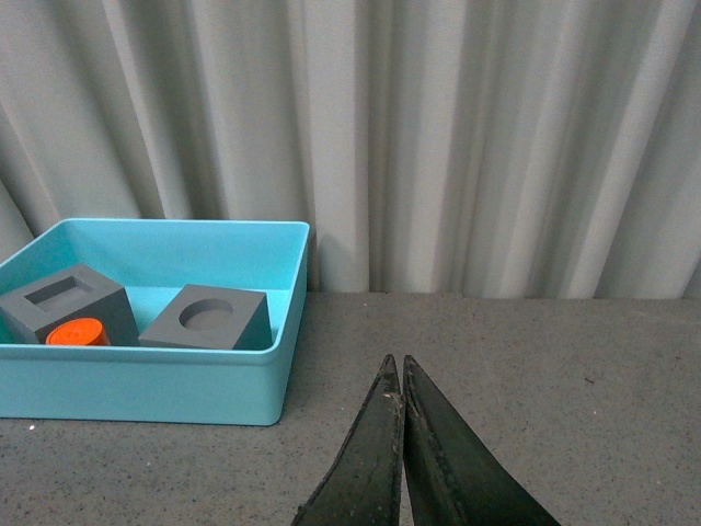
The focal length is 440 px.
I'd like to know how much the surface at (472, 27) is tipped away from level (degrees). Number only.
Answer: 89
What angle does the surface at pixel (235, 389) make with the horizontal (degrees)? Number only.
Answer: 84
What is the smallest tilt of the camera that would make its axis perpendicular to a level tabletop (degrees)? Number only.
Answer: 60
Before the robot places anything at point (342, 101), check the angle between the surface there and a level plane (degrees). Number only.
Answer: 86
